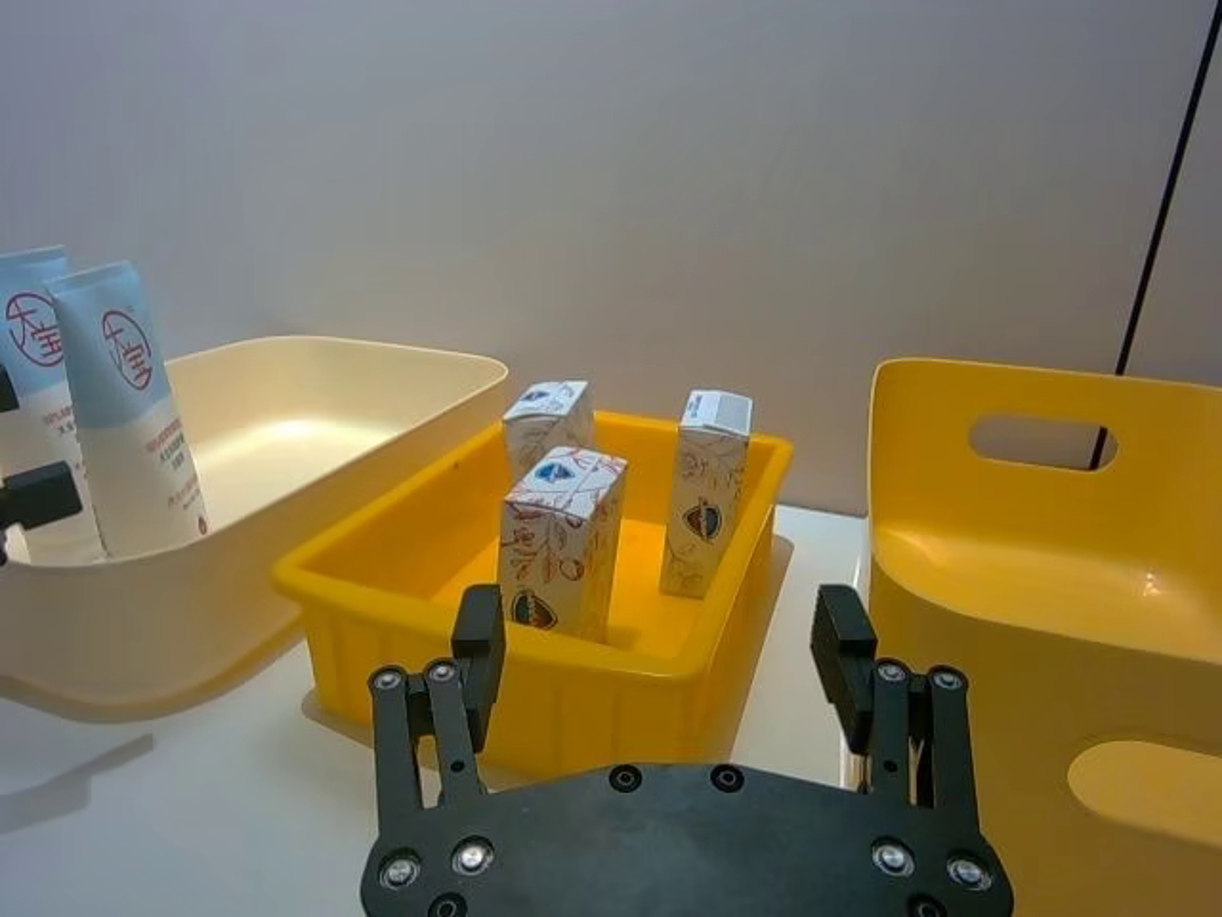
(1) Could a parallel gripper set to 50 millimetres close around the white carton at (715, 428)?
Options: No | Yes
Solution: Yes
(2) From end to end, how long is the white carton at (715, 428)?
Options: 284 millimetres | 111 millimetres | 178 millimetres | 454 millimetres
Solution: 111 millimetres
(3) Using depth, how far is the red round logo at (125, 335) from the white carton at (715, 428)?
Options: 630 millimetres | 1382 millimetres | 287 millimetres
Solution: 287 millimetres
